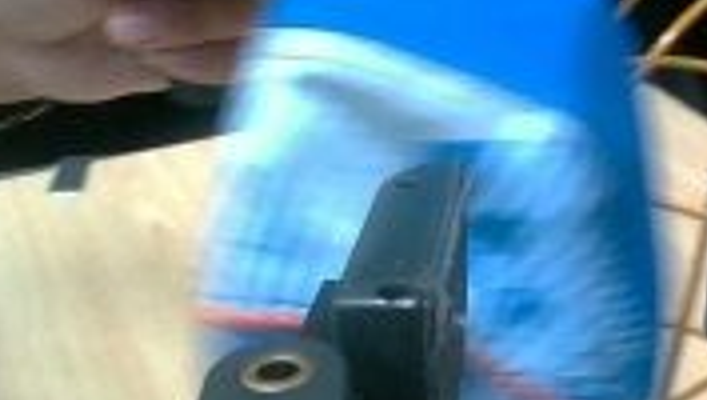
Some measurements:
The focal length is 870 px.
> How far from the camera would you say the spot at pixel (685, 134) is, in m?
0.738
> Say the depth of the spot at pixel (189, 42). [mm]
263
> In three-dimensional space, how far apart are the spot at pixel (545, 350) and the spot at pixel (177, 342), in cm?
40.5
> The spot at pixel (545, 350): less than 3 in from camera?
nope
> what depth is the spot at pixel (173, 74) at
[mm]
279
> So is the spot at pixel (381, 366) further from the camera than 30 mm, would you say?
yep
